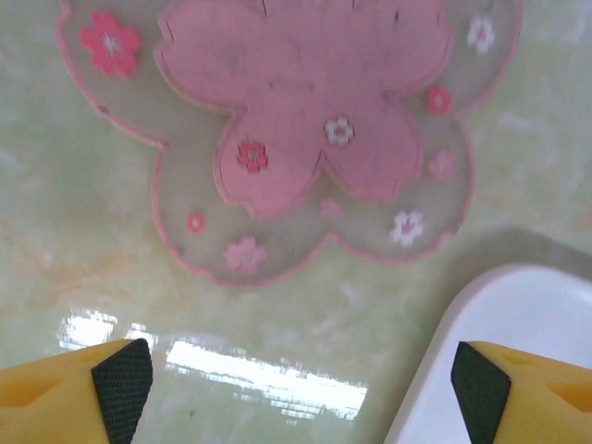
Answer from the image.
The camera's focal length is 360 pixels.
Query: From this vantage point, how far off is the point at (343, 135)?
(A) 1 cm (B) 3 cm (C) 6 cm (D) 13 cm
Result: D
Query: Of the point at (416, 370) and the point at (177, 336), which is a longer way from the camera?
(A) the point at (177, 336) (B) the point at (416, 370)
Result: B
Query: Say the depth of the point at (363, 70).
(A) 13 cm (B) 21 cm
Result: A
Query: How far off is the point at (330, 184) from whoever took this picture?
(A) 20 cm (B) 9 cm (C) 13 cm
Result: C
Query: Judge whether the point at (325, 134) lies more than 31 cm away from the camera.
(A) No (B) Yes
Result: A
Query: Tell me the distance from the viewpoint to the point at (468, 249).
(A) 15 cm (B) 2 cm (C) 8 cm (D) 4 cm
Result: A
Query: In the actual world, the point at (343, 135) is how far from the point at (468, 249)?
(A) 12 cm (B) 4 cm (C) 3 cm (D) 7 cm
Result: D
